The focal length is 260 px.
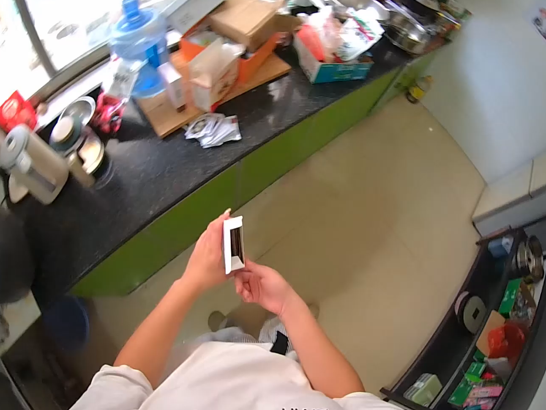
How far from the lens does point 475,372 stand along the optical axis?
782 millimetres

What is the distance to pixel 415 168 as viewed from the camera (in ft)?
5.929

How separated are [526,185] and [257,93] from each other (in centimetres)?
212.1

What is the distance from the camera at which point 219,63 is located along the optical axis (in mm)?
679

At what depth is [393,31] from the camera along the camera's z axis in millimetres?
1158

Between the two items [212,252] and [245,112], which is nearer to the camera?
[212,252]

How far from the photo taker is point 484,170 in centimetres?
185.5

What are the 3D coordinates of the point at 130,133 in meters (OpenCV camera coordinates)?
(-0.493, -0.236, 0.771)

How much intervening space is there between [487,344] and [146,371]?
1470 millimetres

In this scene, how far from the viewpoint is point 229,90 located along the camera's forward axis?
2.637 ft

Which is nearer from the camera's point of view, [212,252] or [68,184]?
[212,252]

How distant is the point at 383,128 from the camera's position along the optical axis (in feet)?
6.305

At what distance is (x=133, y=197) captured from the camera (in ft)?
2.253

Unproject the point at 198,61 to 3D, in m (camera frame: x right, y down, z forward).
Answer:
(-0.227, -0.417, 0.655)

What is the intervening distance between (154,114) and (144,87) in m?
0.134

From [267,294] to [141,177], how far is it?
1.727 ft

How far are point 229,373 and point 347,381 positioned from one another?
0.202m

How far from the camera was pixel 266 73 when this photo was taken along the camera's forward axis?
0.894 metres

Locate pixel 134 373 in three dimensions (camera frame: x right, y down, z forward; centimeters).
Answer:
(-20.8, 24.7, 28.0)

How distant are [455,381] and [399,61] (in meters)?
1.896
